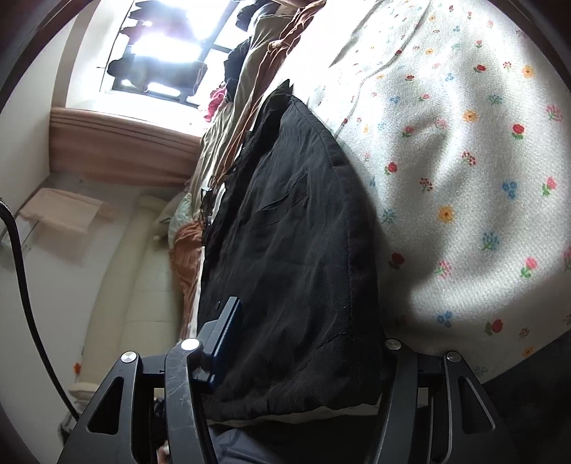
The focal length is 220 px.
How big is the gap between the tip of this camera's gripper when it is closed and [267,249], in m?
0.07

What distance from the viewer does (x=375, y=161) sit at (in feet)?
0.35

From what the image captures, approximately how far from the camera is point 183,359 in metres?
0.07

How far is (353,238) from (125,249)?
173.5cm

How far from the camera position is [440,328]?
0.211 ft

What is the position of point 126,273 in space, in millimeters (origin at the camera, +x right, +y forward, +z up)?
(-1104, 1198, -179)

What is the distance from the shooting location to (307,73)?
0.29m

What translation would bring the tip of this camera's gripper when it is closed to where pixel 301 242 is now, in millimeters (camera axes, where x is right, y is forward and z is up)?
(7, 11, 39)

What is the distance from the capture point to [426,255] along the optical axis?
0.07 m

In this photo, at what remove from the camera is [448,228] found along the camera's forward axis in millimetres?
69

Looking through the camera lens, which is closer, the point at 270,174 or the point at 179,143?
the point at 270,174

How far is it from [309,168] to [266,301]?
10.3 cm

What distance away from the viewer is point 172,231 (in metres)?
1.27

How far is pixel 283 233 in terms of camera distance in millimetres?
165

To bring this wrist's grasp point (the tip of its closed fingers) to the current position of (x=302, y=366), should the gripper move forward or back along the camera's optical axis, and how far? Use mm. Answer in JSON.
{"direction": "back", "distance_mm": 35}

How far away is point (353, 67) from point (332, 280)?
0.20 meters

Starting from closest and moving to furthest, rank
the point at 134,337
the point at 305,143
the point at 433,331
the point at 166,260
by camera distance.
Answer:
the point at 433,331 → the point at 305,143 → the point at 134,337 → the point at 166,260

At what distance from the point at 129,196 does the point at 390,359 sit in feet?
7.48

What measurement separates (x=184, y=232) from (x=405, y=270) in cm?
122.1

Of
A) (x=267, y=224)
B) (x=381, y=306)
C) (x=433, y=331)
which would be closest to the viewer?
(x=433, y=331)

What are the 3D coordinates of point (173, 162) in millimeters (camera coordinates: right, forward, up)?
(-940, 1531, 687)

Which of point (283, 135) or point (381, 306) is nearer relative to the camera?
point (381, 306)

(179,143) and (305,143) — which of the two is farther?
(179,143)

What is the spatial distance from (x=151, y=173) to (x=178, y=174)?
0.836ft

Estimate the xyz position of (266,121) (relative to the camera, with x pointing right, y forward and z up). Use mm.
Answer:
(-35, 306, 197)

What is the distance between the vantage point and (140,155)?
4.563 ft

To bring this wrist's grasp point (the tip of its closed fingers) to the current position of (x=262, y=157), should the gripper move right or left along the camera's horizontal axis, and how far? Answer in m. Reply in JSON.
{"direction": "left", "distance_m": 0.041}
